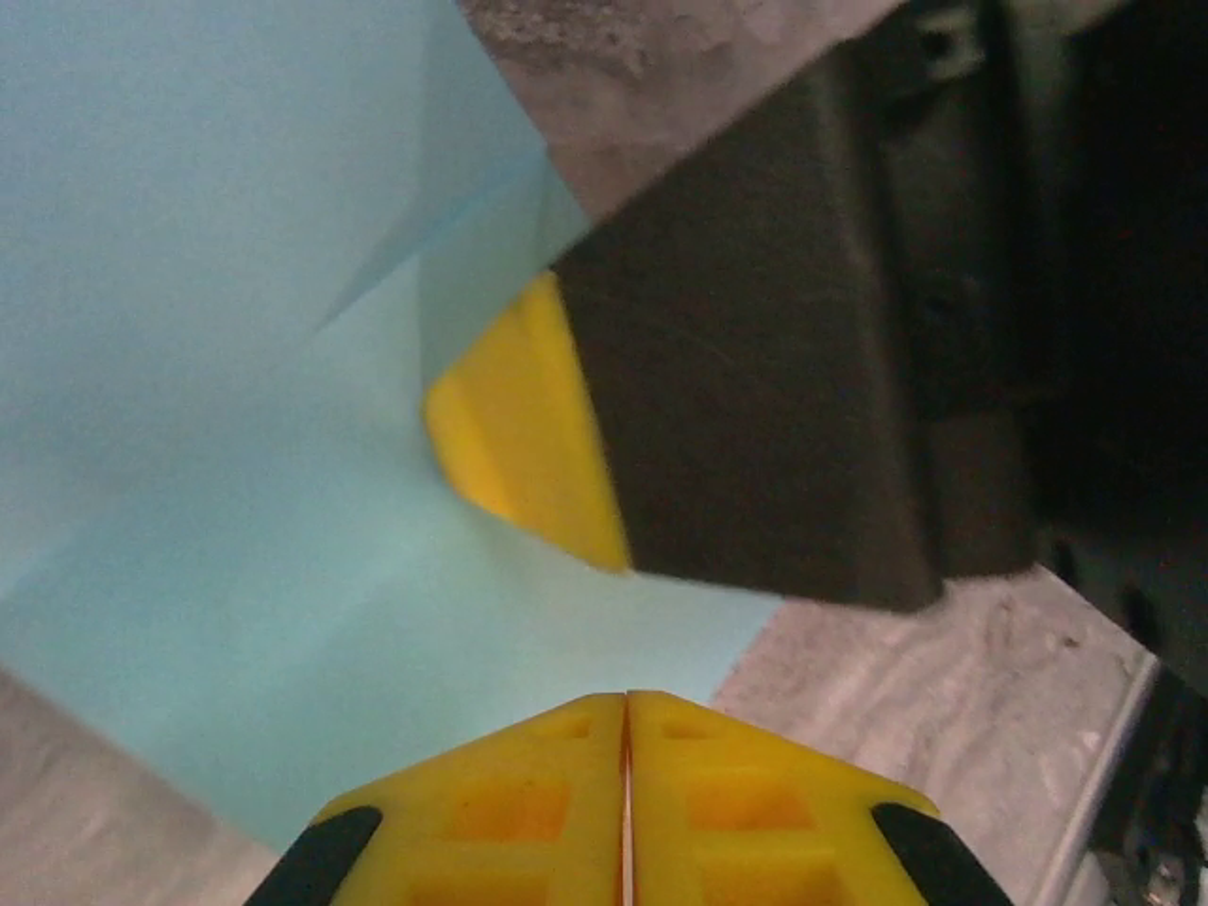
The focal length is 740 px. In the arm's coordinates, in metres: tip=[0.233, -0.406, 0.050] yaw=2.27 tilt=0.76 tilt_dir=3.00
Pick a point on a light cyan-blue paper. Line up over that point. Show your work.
Light cyan-blue paper: pixel (274, 206)
Spot straight below the gripper: (505, 674)
Offset right in the image ~ -0.036 m
Offset up in the image ~ 0.069 m
Image right, in the arm's axes = (cos(yaw), sin(yaw)) = (cos(2.27), sin(2.27)) = (-0.644, 0.765)
Image up, in the arm's axes = (-sin(yaw), cos(yaw)) = (-0.765, -0.644)
Move = offset right * image right + offset up * image up = -0.036 * (-0.644, 0.765) + 0.069 * (-0.765, -0.644) = (-0.030, -0.072) m
New position = tip + move = (0.233, -0.406) + (-0.030, -0.072) = (0.203, -0.478) m
Distance to move = sqrt((-0.030)**2 + (-0.072)**2) = 0.078 m
Already lined up (within 0.02 m)? 0.078 >= 0.02, so no
